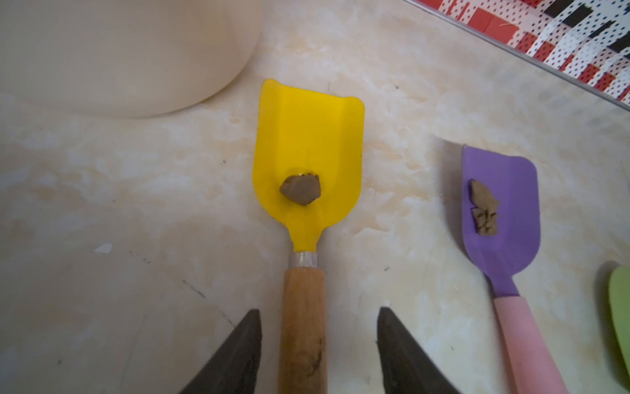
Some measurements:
1. What's the z-distance of the surface at [511, 154] from the camera? Tell me briefly.
Along the camera's viewing axis, the surface at [511, 154] is 21.1 centimetres out.
2. What's the z-distance of the surface at [580, 239] from the camera? Tell me briefly.
Along the camera's viewing axis, the surface at [580, 239] is 19.6 centimetres out.
3. What's the z-distance of the surface at [502, 235] from the camera? Tell me briefly.
Along the camera's viewing axis, the surface at [502, 235] is 16.4 centimetres out.
4. What's the z-distance of the surface at [505, 20] from the camera? Tell me briefly.
Along the camera's viewing axis, the surface at [505, 20] is 30.9 centimetres out.
5. What's the z-distance of the surface at [101, 157] from the camera? Tell me briefly.
Along the camera's viewing axis, the surface at [101, 157] is 12.6 centimetres out.
6. What's the z-distance of the surface at [55, 249] from the camera? Tell me briefly.
Along the camera's viewing axis, the surface at [55, 249] is 10.7 centimetres out.
7. Can you measure the surface at [505, 20] to the surface at [502, 235]? Tell me briefly.
Straight-line distance, the surface at [505, 20] to the surface at [502, 235]: 32.0 centimetres.
8. Distance of the surface at [395, 168] from the lens? Tell me briefly.
From the viewpoint of this photo, the surface at [395, 168] is 17.2 centimetres away.
